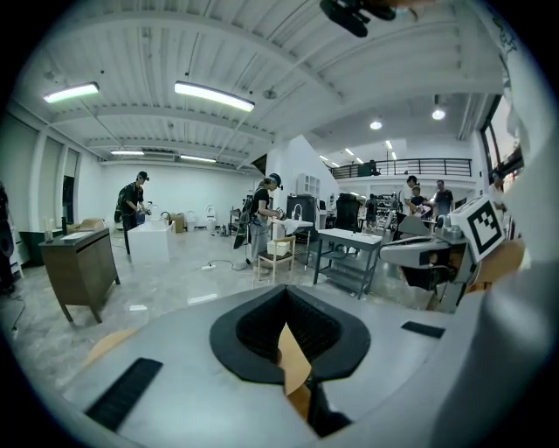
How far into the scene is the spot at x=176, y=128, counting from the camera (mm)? approx. 2316 mm
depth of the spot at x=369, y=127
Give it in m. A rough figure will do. approx. 4.72 m
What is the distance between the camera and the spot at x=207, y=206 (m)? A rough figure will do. approx. 4.96 m
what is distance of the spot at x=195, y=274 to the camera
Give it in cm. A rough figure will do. approx. 171 cm
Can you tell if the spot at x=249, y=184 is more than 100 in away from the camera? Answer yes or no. yes
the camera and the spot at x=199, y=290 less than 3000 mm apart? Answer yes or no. yes
